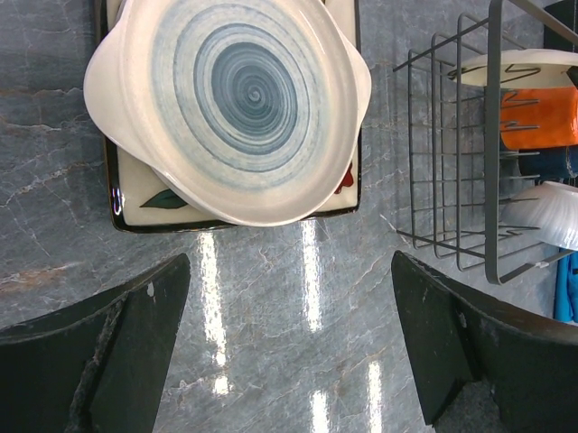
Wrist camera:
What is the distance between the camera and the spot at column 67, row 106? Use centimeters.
20.2 cm
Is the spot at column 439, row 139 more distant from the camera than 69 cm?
no
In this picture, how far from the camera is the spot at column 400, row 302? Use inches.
5.4 in
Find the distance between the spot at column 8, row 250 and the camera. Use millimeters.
189 mm
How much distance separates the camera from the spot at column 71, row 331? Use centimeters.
7.2 cm
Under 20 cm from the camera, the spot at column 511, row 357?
yes
